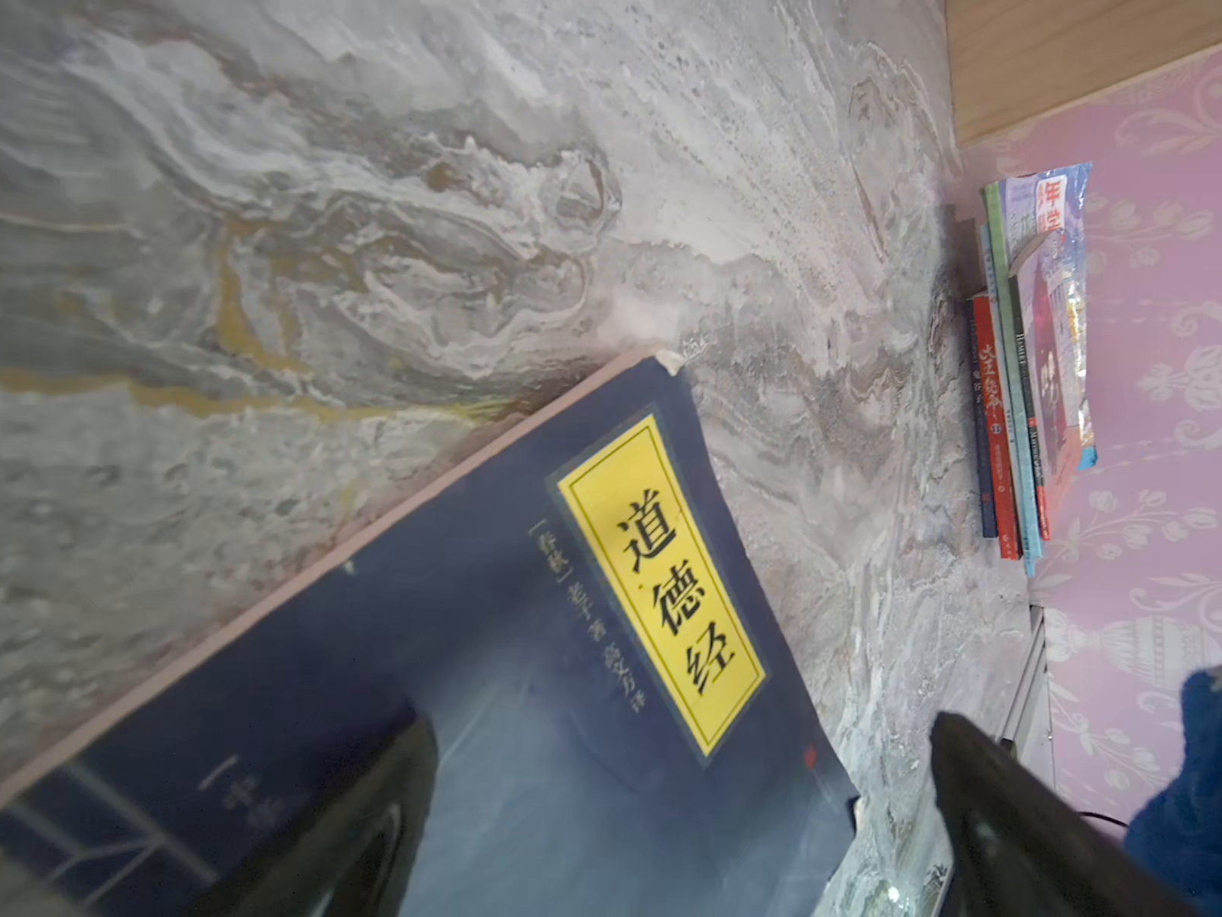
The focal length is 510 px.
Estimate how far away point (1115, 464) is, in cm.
54.3
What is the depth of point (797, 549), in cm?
21.7
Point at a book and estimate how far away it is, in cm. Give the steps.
Location: (976, 377)
Edge pixels: (969, 302), (990, 538)
Span in the image = √((990 − 969)² + (538 − 302)²) = 237 px
True span ≈ 18.1 cm
Distance from the camera = focal length × true span / span in the image = 510 × 18.1 / 237 = 38.9 cm
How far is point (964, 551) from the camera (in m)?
0.391
